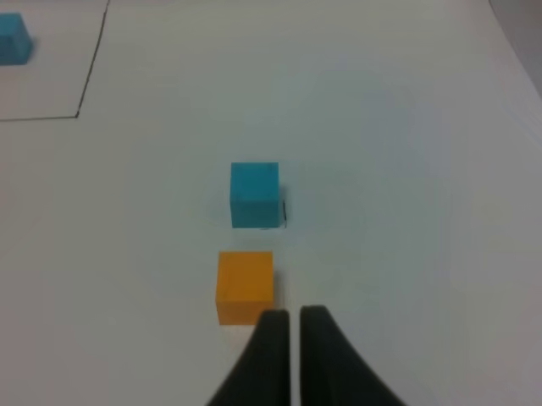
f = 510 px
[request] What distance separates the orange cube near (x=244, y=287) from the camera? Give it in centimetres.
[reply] The camera is 36.5 cm from the orange cube near (x=244, y=287).
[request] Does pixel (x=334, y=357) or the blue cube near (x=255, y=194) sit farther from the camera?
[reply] The blue cube near (x=255, y=194), I'd say.
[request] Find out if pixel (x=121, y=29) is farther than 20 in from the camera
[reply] yes
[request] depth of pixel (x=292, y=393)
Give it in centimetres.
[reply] 10.7 cm.
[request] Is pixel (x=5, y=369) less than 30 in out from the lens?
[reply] yes
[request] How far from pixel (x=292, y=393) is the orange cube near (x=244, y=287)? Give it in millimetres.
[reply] My estimate is 260 mm.
